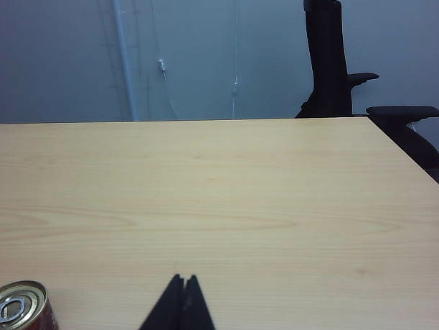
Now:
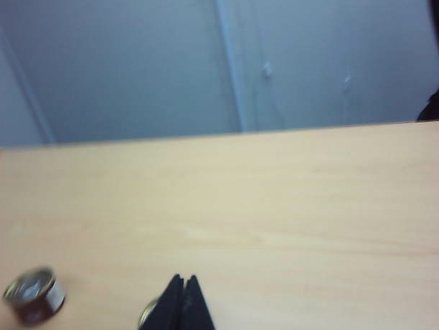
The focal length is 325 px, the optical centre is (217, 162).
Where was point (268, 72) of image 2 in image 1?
[163, 67]
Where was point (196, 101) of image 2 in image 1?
[84, 89]
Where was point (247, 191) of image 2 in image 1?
[128, 175]
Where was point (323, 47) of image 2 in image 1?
[215, 48]
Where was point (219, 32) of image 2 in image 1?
[112, 19]
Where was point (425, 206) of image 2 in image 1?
[289, 186]
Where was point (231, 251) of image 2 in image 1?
[104, 235]
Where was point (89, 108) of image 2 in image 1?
out of view
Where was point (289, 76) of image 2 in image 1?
[183, 73]
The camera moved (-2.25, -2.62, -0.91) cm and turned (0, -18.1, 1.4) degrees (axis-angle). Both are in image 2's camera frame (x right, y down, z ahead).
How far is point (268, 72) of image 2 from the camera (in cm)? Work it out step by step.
In image 1: (163, 67)
Lens distortion: small
With the camera's turn undone = (163, 67) rotated by (0, 18.1, -1.4) degrees = (264, 67)
Disparity in y = 67 − 72 = -5 px, too small to triangulate
Depth by eye ≈ 199.2 cm
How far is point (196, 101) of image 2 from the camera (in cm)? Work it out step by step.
In image 1: (84, 89)
Lens distortion: small
With the camera's turn undone = (84, 89) rotated by (0, 18.1, -1.4) degrees = (192, 96)
Disparity in y = 96 − 101 = -5 px, too small to triangulate
Depth by eye ≈ 221.9 cm
